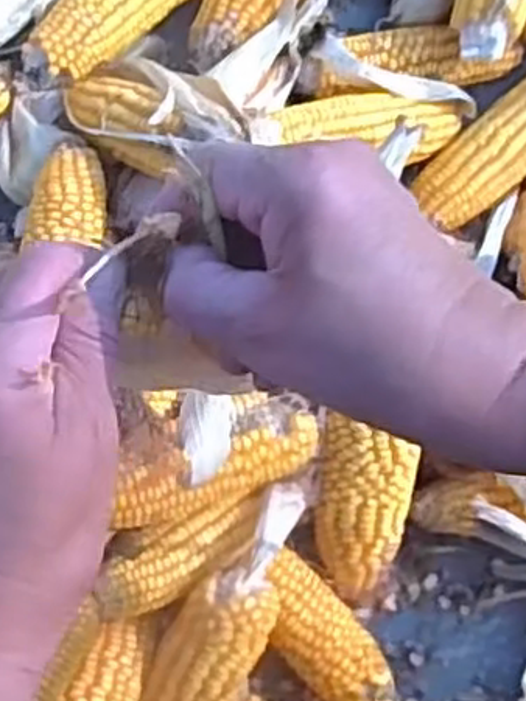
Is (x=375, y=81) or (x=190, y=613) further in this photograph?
(x=375, y=81)

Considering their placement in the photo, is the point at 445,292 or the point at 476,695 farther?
the point at 476,695

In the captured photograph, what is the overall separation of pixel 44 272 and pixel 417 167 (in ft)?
1.256

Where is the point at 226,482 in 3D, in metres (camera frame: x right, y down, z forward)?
(-0.020, 0.068, 0.530)

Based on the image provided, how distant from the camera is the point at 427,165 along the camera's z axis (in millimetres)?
639

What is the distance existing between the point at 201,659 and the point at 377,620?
0.125m

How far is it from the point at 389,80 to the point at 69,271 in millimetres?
376

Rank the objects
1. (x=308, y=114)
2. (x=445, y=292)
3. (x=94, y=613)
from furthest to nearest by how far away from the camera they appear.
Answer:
(x=308, y=114)
(x=94, y=613)
(x=445, y=292)

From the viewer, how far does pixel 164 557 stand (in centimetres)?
54.2

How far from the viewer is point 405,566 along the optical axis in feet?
2.042

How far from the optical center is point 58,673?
0.506 meters

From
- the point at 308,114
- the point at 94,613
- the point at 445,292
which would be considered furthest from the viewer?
the point at 308,114

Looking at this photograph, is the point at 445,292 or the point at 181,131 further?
the point at 181,131

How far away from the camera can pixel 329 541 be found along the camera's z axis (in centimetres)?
58.5

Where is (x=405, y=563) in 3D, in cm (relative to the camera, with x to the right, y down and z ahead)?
(8.2, 12.4, 62.0)

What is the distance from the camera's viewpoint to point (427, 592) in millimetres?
624

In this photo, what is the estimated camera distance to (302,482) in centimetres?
58.3

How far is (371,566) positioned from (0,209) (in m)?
0.303

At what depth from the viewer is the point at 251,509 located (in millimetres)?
562

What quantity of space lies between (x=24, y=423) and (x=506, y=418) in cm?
13.4

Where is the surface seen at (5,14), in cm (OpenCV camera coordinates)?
(-16.2, -21.3, 60.1)

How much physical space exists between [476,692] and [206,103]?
374 mm

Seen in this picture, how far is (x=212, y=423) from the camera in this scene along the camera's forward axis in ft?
1.493
